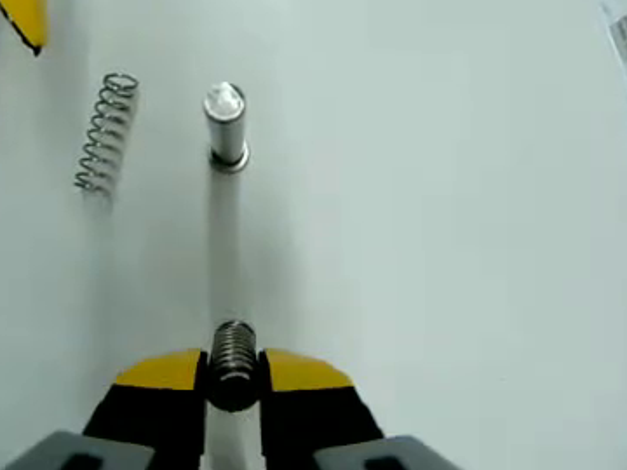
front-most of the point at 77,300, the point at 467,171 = The point at 77,300
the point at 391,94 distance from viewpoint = 6.4 inches
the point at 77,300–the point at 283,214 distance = 3.7 inches
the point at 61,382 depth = 5.0 inches
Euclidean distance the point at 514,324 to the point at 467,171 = 3.4 inches
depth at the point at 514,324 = 6.9 inches
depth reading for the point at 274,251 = 5.8 inches
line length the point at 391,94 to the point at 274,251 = 3.6 inches
